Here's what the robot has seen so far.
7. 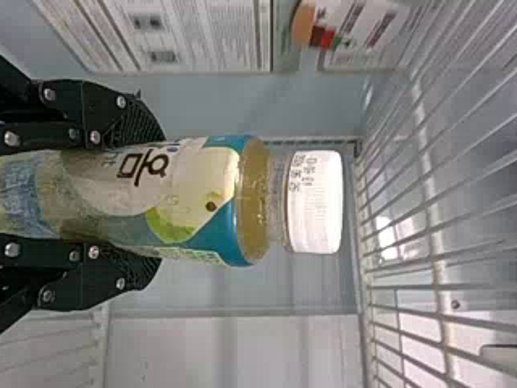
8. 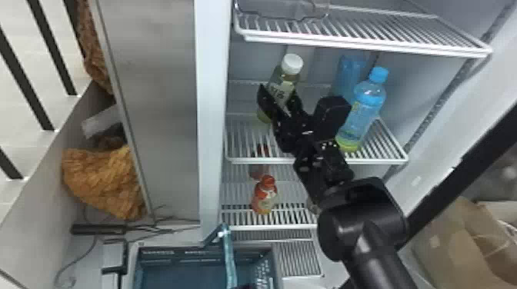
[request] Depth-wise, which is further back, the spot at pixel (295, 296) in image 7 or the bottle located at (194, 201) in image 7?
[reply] the spot at pixel (295, 296) in image 7
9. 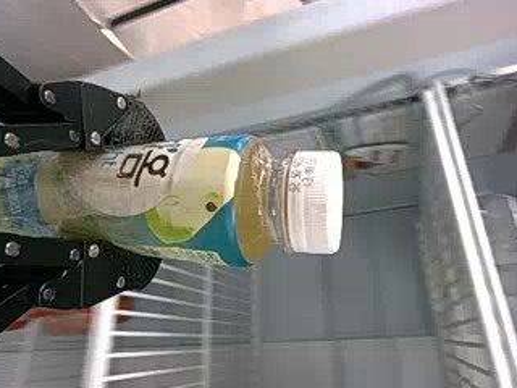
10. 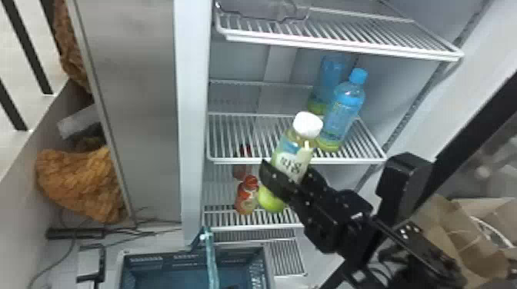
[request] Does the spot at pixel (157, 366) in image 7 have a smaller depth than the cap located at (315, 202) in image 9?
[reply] no
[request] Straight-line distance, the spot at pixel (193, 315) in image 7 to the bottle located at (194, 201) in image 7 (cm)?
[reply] approximately 28.2 centimeters
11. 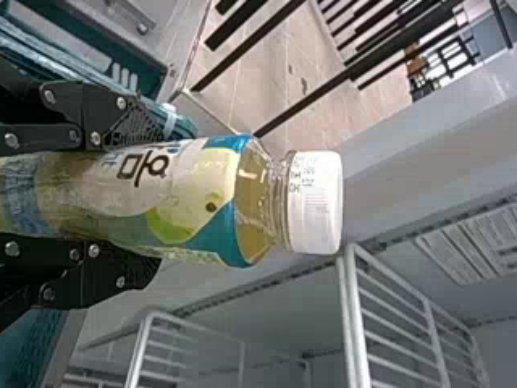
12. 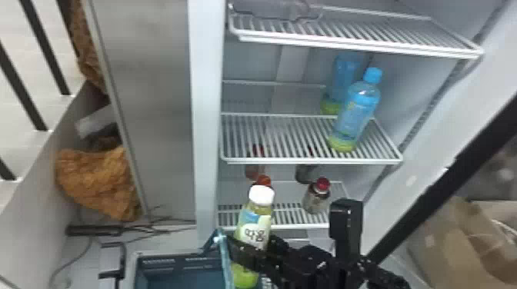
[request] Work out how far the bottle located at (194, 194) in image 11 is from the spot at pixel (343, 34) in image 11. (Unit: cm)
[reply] approximately 338.8 centimeters
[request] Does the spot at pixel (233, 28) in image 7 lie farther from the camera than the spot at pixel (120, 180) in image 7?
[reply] yes
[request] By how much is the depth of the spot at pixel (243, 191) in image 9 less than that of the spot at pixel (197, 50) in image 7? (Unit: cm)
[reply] 12.4 centimeters
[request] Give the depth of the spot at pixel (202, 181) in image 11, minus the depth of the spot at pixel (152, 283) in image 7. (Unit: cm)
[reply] -26.8 centimeters
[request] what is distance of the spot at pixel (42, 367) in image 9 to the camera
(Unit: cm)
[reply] approximately 68.2 centimeters
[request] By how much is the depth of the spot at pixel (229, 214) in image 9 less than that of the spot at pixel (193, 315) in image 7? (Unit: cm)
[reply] 25.7 centimeters
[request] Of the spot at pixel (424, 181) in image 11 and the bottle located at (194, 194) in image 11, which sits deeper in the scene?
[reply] the spot at pixel (424, 181) in image 11
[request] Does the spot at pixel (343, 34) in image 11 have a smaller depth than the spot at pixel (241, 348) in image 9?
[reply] no
